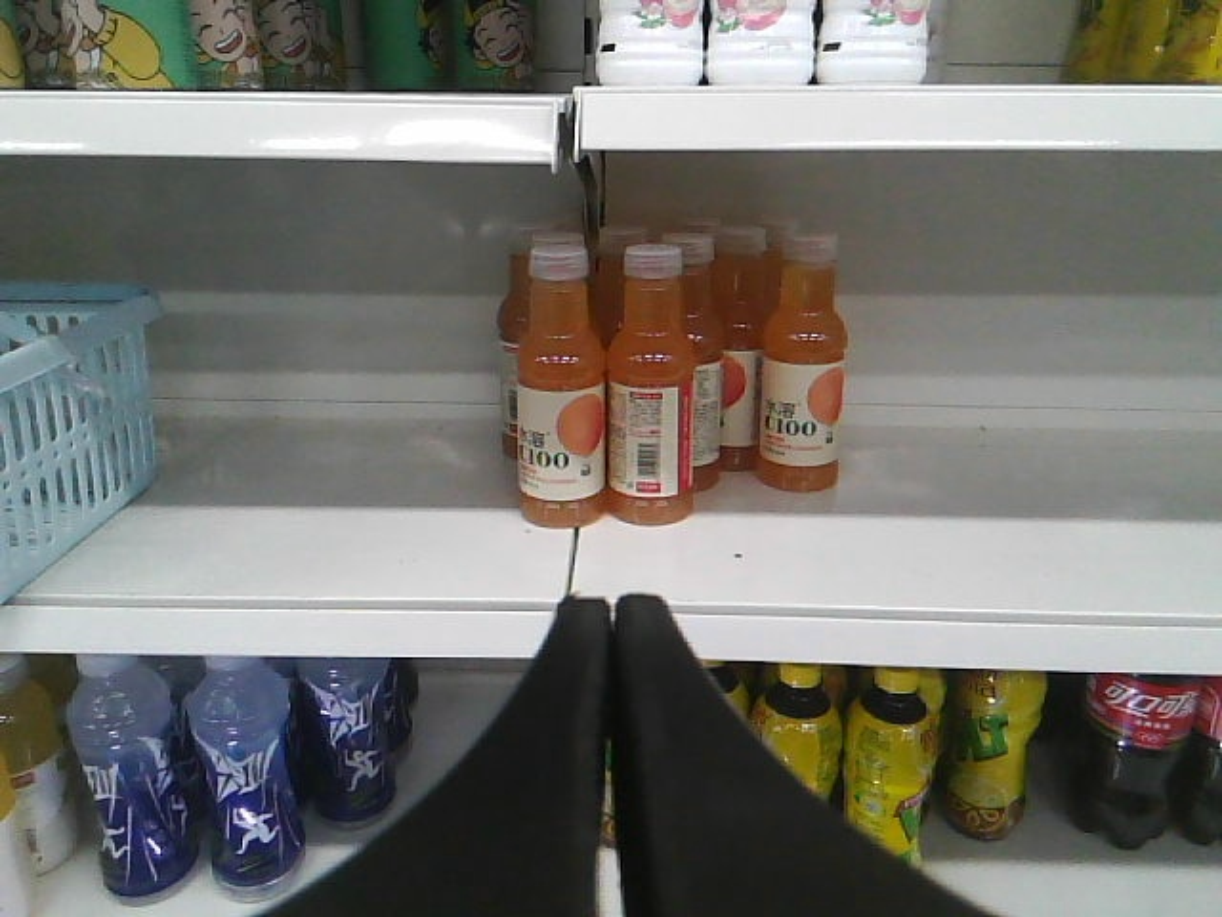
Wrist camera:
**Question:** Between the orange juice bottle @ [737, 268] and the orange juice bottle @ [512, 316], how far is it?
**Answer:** 18.2 centimetres

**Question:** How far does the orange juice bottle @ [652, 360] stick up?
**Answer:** 18.8 centimetres

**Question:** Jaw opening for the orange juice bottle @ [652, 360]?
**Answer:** 5.8 centimetres

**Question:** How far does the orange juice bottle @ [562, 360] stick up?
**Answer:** 19.0 centimetres

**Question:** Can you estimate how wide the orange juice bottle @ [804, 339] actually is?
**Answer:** 5.8 centimetres

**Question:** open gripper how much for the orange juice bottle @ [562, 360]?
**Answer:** 6.0 centimetres

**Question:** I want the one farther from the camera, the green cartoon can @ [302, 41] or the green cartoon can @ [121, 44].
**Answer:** the green cartoon can @ [302, 41]

